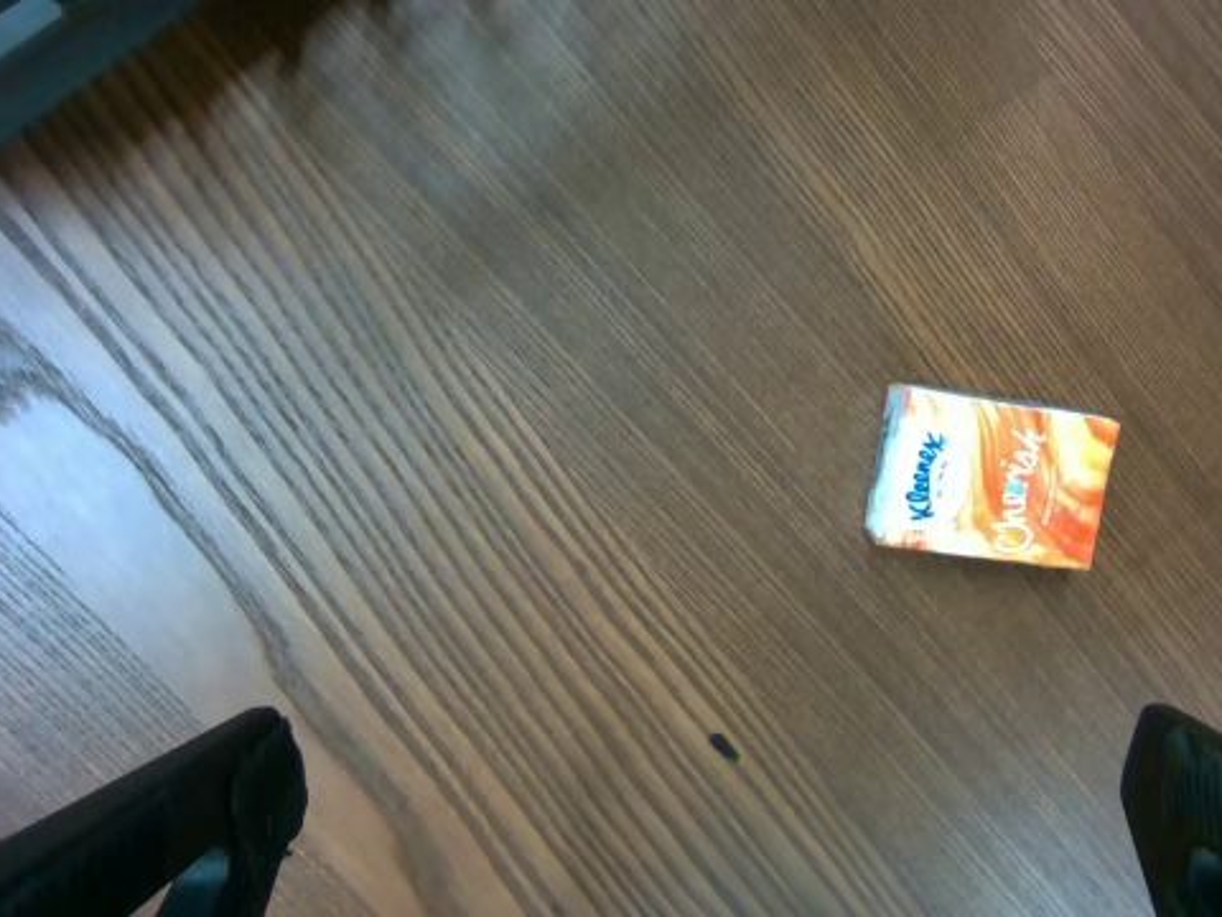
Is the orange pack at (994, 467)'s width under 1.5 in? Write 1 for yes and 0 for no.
0
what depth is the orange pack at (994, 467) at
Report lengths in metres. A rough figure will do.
0.27 m
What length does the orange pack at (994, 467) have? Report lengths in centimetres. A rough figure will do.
7 cm
